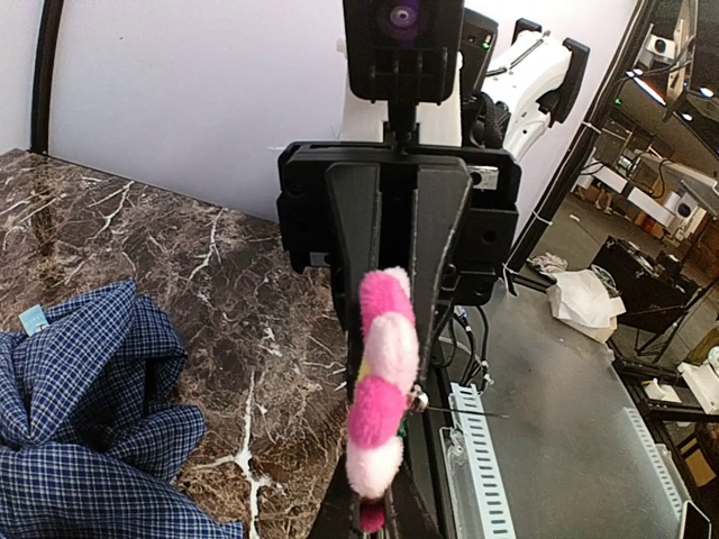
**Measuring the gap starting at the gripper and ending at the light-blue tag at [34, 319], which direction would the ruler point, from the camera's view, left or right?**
Left.

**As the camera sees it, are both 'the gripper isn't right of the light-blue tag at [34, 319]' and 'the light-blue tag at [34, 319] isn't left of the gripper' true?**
No.

